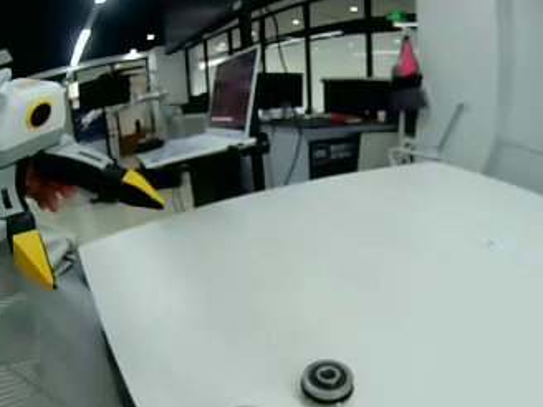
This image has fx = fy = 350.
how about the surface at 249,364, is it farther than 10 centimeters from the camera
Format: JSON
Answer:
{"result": true}
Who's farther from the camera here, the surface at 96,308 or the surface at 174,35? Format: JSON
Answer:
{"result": "surface at 174,35"}
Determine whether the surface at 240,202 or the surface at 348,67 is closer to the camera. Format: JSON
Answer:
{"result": "surface at 240,202"}
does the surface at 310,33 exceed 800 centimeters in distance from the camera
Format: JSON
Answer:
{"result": false}
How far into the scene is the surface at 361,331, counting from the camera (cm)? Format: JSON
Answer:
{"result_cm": 30.9}
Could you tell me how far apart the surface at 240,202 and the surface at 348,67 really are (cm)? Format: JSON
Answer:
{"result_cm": 300.6}
